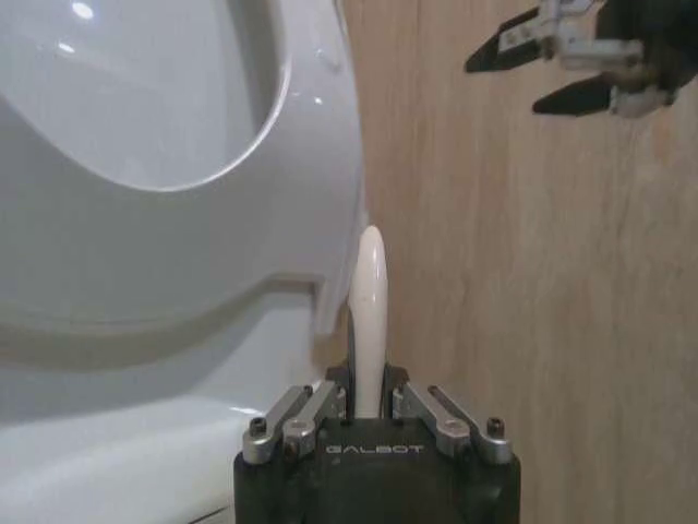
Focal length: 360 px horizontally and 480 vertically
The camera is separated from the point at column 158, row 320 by 0.23 m.
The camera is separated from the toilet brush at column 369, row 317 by 0.18 m.
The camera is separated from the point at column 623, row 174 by 0.45 m.
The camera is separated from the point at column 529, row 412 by 0.51 m.
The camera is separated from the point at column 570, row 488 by 0.48 m.
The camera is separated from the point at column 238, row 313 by 0.29 m.
